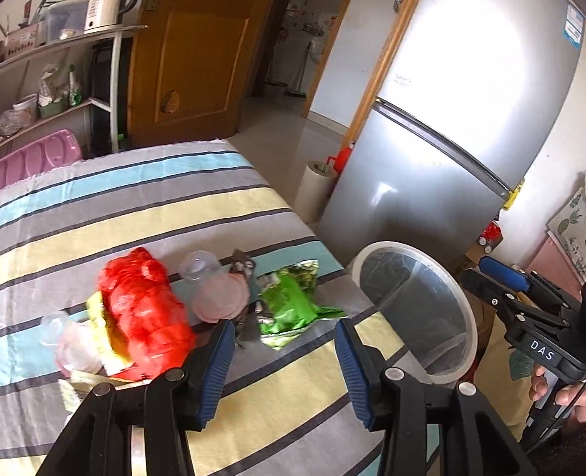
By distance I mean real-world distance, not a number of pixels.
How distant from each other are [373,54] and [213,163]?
229.9cm

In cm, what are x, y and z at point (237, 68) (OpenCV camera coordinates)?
(-31.6, -100.8, 124.9)

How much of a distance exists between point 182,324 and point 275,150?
65.26 inches

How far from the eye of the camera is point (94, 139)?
0.943m

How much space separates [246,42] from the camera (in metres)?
1.148

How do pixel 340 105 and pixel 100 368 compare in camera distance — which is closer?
pixel 100 368

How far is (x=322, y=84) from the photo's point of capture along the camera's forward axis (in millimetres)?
2220

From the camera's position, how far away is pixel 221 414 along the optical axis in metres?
0.135

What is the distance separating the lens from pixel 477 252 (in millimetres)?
907

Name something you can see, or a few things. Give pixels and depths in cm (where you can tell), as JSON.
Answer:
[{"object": "striped table", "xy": [164, 216], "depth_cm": 24.8}, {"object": "kettle", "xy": [109, 3]}]

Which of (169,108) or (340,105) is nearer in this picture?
(169,108)

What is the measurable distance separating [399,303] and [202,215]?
1.258 ft

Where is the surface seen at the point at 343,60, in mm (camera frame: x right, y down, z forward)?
(480, -1696, 1981)

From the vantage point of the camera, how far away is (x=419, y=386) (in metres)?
0.064

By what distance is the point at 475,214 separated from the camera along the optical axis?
0.609m

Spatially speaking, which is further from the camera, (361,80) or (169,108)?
(361,80)

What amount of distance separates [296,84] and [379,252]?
3.612 meters

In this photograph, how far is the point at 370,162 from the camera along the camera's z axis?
0.729 meters
